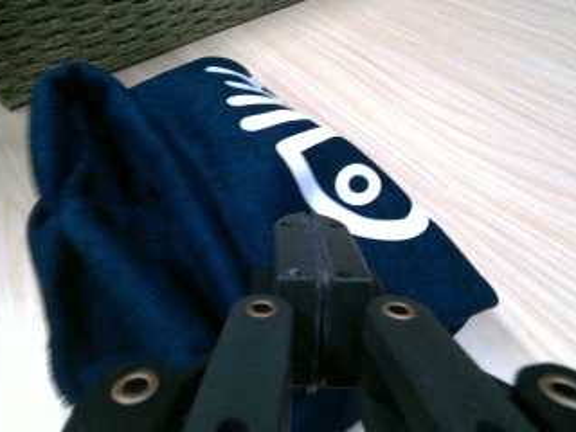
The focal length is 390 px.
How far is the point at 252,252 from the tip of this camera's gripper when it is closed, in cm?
3.7

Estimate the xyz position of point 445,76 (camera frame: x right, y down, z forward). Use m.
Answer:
(0.128, -0.114, 0.325)

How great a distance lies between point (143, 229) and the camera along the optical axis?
0.529ft

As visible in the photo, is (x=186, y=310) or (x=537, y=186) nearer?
(x=186, y=310)

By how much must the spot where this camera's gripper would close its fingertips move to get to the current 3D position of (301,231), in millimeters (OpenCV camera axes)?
(1, -4, -4)

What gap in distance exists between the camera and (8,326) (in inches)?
7.88

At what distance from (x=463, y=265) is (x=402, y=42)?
10.53 inches

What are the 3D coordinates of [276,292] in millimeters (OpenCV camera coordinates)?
(-2, 16, 81)

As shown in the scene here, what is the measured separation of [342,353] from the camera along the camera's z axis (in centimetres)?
8.1

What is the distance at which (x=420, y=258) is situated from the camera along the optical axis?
0.164 meters

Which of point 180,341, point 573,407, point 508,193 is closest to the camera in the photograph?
point 573,407

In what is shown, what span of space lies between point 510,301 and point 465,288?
0.066 metres

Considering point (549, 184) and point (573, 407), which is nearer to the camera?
point (573, 407)

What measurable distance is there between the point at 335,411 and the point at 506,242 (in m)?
0.150

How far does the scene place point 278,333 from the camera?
0.065 m

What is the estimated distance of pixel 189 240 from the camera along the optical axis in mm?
153

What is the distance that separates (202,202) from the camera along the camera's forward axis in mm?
159

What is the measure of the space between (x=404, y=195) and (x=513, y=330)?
0.291 feet

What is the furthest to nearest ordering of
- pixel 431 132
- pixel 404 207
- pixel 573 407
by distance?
pixel 431 132 → pixel 404 207 → pixel 573 407

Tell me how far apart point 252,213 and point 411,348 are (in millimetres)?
101

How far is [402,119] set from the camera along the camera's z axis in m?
0.293

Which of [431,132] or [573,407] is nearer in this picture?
[573,407]

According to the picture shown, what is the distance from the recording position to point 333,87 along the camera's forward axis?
319 millimetres

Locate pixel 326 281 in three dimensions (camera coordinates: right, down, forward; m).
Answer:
(0.008, 0.014, 0.081)

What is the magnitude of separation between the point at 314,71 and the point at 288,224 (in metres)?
0.253

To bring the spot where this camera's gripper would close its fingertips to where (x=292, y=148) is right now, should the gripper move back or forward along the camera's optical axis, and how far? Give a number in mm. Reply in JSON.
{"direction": "forward", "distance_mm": 61}

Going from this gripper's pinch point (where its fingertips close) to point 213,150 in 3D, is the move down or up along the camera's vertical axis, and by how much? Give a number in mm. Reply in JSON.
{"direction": "up", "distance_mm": 38}
